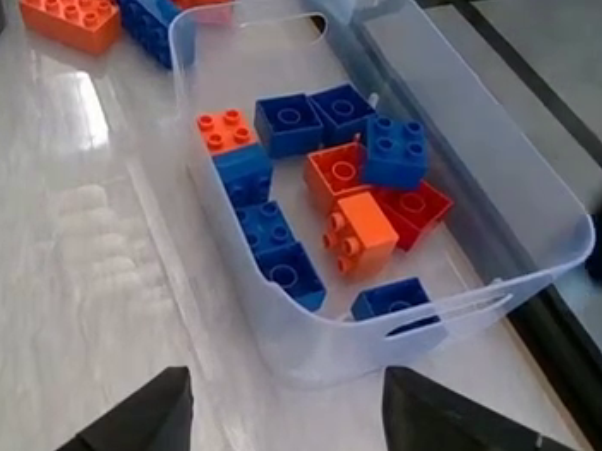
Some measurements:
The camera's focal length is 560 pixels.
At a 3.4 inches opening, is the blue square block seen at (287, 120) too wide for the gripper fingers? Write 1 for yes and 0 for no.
0
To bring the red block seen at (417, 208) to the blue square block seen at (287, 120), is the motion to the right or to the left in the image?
Left
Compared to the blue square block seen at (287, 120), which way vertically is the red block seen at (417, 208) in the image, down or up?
Down
